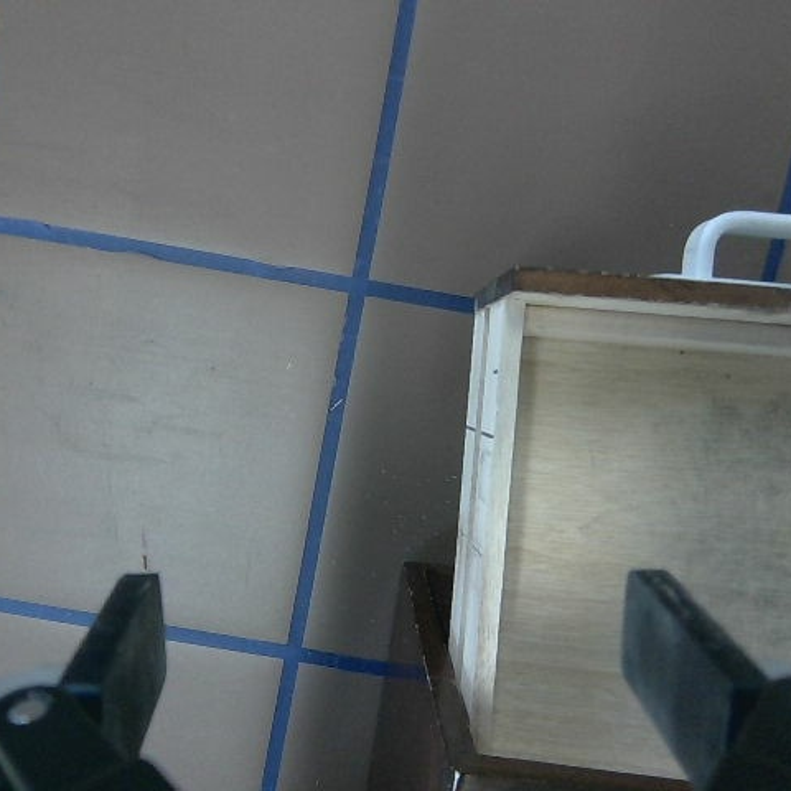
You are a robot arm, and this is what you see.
On the wrist cam picture, the white bar handle is away from where the fingers aim, vertically, by 7.5 centimeters up.
Centering the tool tip on the white bar handle calls for a sideways translation of 17.0 centimeters right.
